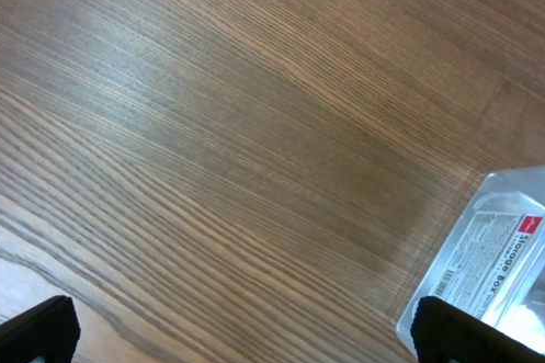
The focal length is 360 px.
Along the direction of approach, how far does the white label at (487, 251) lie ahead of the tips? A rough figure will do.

around 0.13 metres

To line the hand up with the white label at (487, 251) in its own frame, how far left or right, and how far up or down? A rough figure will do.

0.16 metres to the right, 0.07 metres down

